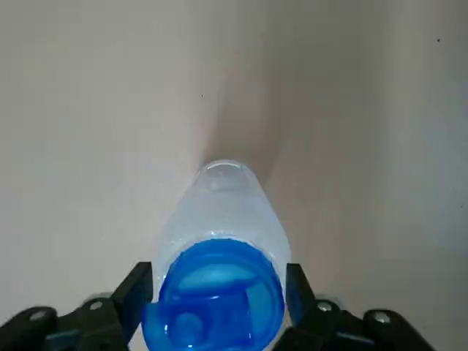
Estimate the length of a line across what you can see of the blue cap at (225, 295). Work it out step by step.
Physical size ≈ 5.7 cm
Edge pixels: (159, 295), (281, 295)
Size in pixels = 281 − 159 = 122 px
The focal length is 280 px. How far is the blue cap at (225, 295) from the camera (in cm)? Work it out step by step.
Depth = focal length × physical size ÷ size in pixels = 280 × 5.7 ÷ 122 = 13.1 cm
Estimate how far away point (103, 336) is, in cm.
7.9
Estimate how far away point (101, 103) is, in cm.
34.5
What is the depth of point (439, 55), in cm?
35.1
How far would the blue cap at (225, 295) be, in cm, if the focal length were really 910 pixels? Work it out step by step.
Depth = focal length × physical size ÷ size in pixels = 910 × 5.7 ÷ 122 = 42.5 cm
